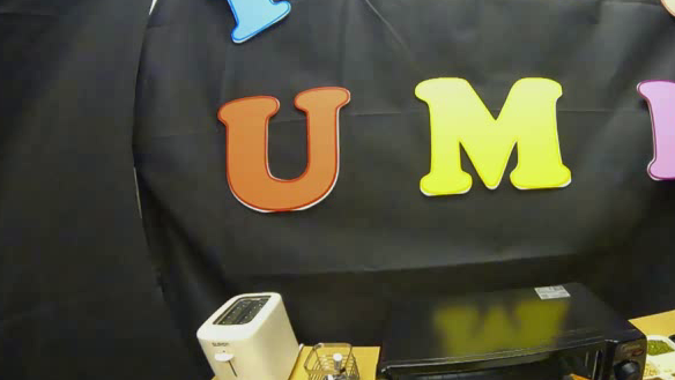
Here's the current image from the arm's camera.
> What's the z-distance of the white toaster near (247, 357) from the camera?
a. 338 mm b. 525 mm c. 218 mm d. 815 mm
b
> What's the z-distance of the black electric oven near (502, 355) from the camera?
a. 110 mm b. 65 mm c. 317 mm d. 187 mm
c
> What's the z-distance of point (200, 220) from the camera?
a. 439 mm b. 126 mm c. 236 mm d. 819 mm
d
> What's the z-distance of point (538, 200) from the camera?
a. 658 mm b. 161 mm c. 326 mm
a
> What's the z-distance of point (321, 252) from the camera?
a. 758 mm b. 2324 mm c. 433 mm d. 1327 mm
a
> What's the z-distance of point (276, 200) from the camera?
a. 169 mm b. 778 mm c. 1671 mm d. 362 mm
b
